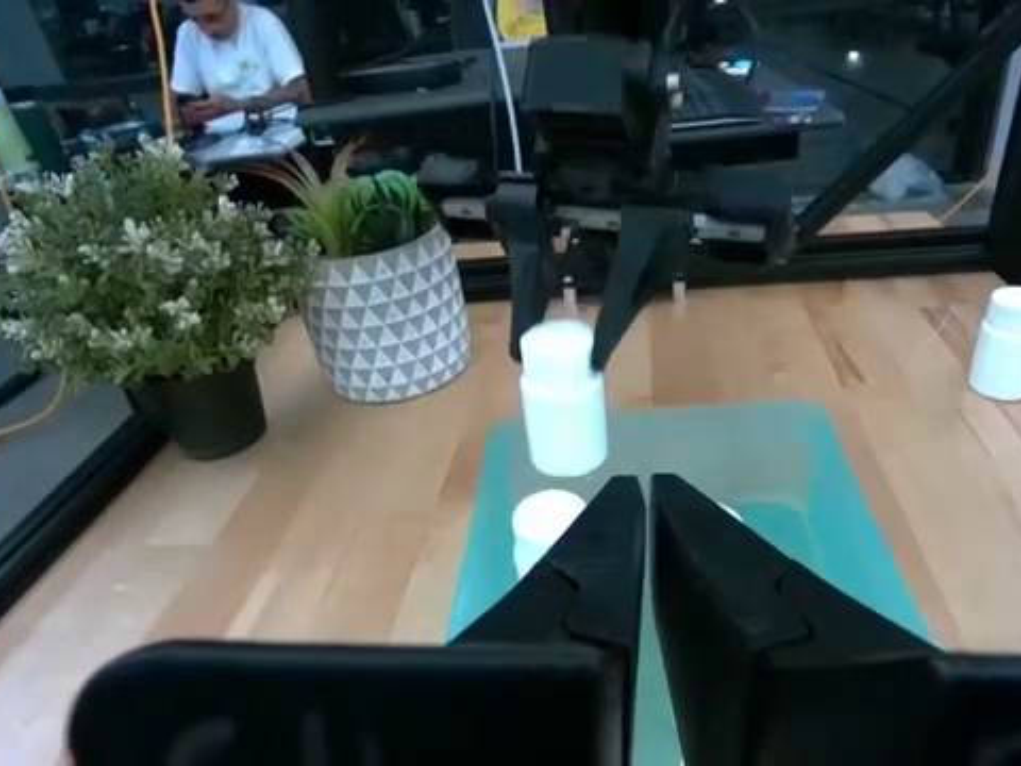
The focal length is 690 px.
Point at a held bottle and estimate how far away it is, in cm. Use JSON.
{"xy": [562, 398], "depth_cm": 33.1}
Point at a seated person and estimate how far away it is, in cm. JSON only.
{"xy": [239, 60], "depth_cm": 267.0}
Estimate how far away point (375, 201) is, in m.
0.513
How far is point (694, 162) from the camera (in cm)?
101.5
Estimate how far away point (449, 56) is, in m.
1.145
